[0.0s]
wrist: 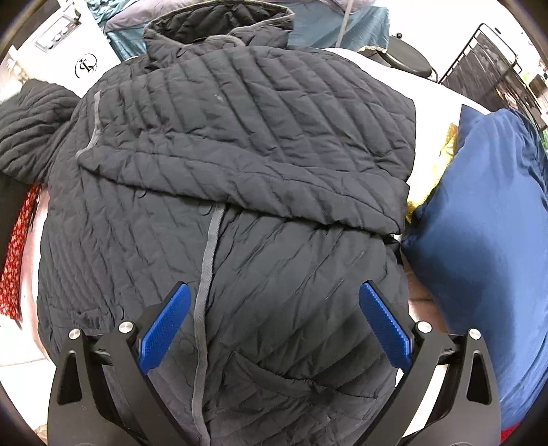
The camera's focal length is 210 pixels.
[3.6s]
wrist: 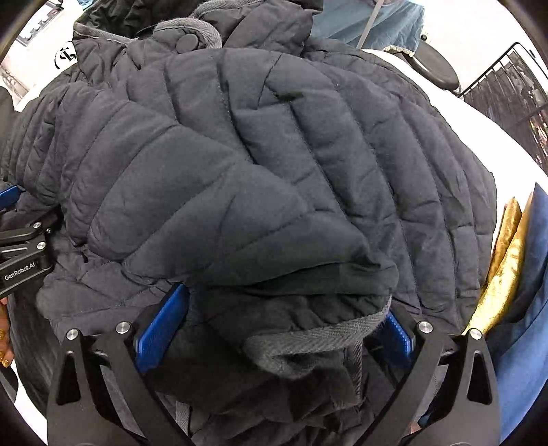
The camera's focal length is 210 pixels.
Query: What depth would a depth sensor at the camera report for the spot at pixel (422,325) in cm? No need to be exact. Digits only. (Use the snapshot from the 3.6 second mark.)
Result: 6
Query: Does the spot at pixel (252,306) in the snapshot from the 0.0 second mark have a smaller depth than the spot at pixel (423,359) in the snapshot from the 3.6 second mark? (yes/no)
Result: No.
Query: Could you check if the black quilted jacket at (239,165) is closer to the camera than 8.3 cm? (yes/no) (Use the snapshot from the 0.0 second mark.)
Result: No.
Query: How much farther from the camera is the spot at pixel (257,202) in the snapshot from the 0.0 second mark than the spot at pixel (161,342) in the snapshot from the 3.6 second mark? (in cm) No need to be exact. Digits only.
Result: 10
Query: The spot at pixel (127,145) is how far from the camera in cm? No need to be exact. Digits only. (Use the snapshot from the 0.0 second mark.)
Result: 20
